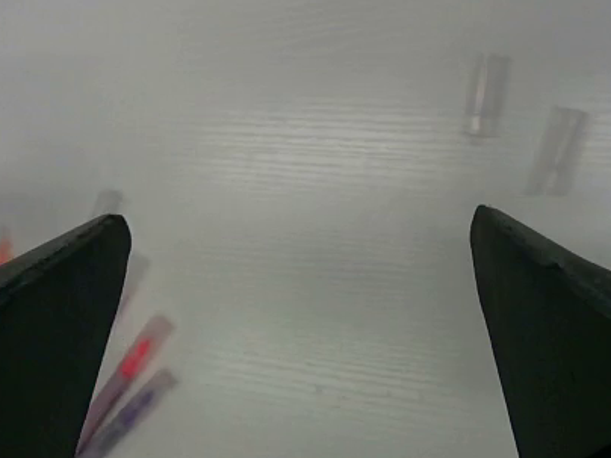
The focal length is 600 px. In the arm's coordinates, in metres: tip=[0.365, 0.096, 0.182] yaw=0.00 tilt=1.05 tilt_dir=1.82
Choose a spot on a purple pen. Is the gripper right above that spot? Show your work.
Purple pen: at (150, 395)
Spot straight below the gripper: (434, 220)
Offset right in the picture ≈ -0.171 m
Offset up in the picture ≈ -0.099 m
Picture right, in the arm's axes = (cos(yaw), sin(yaw)) = (cos(0.00), sin(0.00)) = (1.000, 0.000)
Picture up, in the arm's axes = (-sin(yaw), cos(yaw)) = (0.000, 1.000)
Move = offset right × picture right + offset up × picture up = -0.171 × (1.000, 0.000) + (-0.099) × (0.000, 1.000) = (-0.171, -0.099) m
New position = tip + move = (0.365, 0.096) + (-0.171, -0.099) = (0.194, -0.003) m
Distance to move = √((-0.171)² + (-0.099)²) = 0.198 m
Lined up (within 0.02 m)? 0.198 ≥ 0.02, so no
